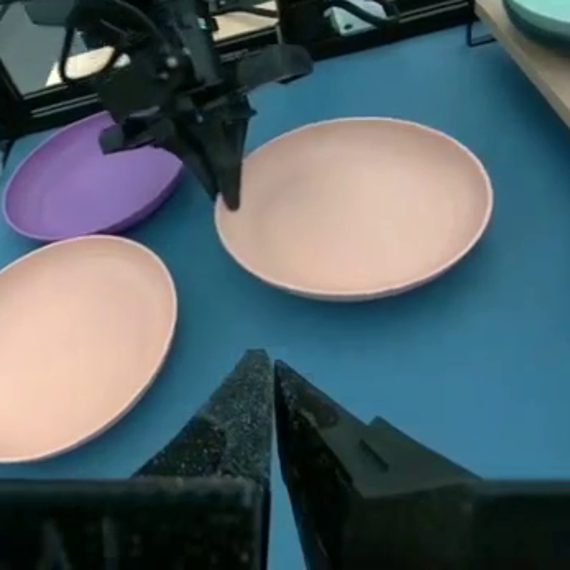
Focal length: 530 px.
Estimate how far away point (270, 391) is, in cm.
8.5
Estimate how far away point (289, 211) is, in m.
0.421
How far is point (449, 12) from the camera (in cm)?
52.8
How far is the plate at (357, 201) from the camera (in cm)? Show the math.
Physical size ~ 19.3 cm
Edge pixels: (216, 208), (491, 208)
Size in pixels = 491 - 216 = 275 px
Distance = focal length * physical size / size in pixels = 530 * 19.3 / 275 = 37.2 cm
